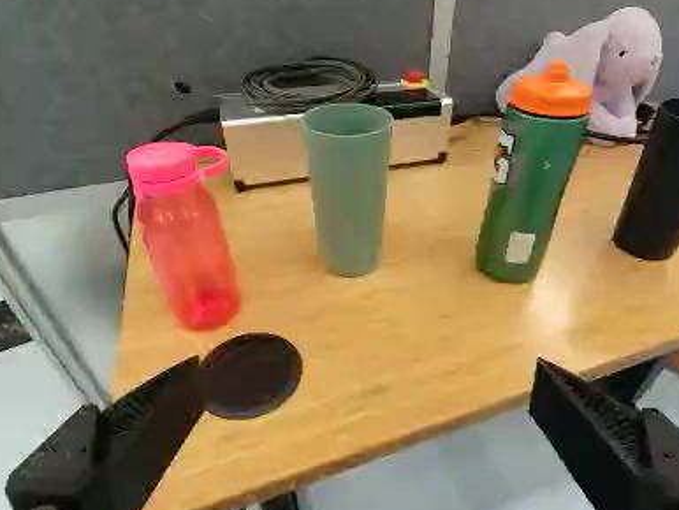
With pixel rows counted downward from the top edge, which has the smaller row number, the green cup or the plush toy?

The plush toy

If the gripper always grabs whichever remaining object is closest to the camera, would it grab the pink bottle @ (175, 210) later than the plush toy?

No

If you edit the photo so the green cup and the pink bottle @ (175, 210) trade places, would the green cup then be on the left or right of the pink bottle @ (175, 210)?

Left

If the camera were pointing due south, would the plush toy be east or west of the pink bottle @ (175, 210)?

West

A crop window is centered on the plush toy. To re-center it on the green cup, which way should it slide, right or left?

Left

